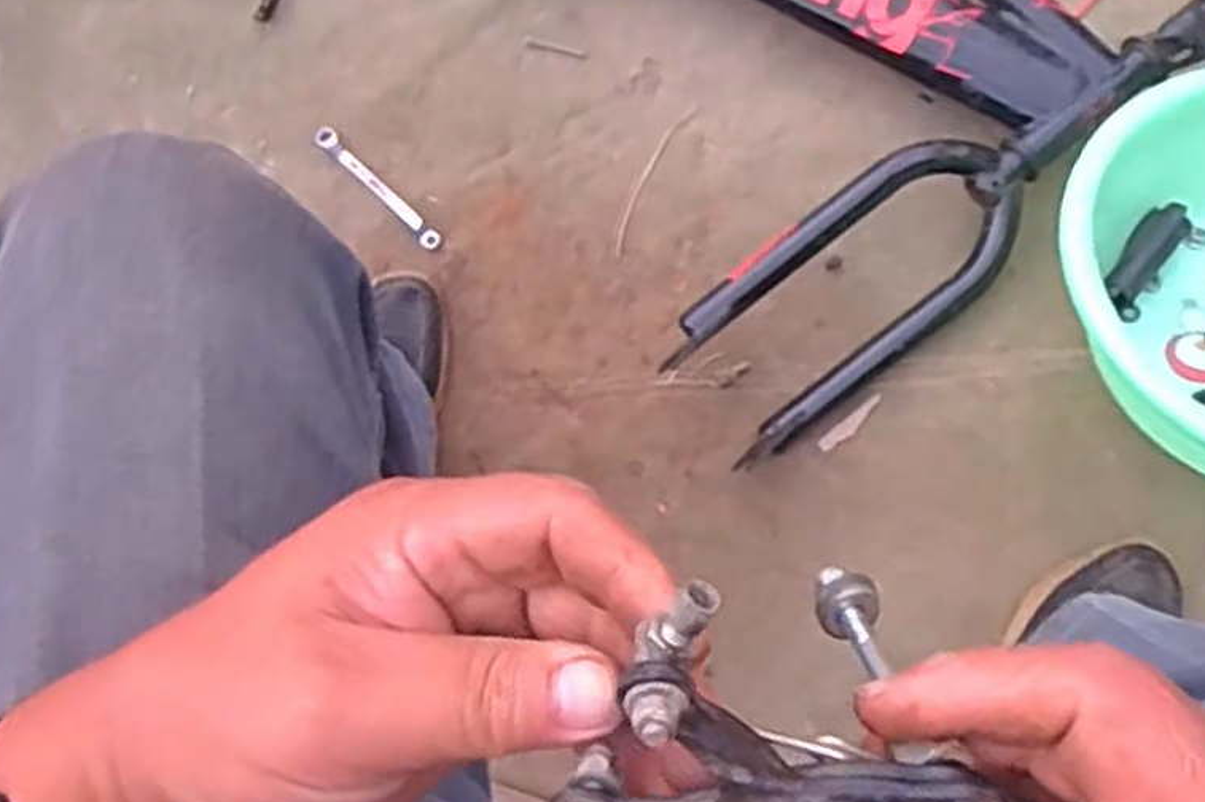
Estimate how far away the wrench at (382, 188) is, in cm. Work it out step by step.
Edges: (316, 130), (439, 250)
Physical size across the line of sight ≈ 14.0 cm
Apparent size = √((439 − 316)² + (250 − 130)²) = 172 px
Focal length ≈ 1080 px
Distance from the camera = focal length × physical size ÷ apparent size = 1080 × 14.0 ÷ 172 = 87.9 cm
